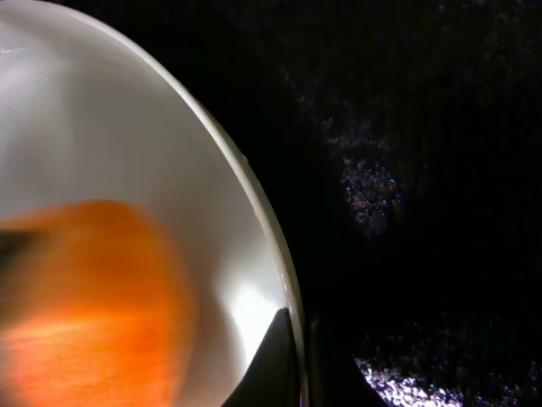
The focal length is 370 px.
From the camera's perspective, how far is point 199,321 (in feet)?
0.388

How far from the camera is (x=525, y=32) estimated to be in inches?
2.66

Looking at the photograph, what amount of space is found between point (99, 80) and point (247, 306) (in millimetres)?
88

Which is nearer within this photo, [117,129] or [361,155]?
[361,155]

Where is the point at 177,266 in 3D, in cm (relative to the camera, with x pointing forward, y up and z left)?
(12.0, -2.0, 3.0)

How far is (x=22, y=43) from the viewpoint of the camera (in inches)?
5.27

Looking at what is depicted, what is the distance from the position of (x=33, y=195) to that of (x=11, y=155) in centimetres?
1.9

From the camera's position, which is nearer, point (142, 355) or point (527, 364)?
point (527, 364)

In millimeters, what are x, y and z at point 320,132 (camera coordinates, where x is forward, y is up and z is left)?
(91, 18, -12)

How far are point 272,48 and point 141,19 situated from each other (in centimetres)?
4.5

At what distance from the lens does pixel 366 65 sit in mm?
83

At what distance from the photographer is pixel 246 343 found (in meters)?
0.111

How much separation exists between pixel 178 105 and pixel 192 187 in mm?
24

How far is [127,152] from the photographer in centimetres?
12.4

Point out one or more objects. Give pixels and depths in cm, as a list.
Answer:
- glossy round black tray (465, 170): 7.7 cm
- pale blue-white plate (104, 135): 12.7 cm
- sponge (82, 300): 13.9 cm

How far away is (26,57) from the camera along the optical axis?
0.136 m

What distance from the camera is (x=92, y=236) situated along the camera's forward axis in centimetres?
13.5

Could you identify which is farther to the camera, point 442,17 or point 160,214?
point 160,214
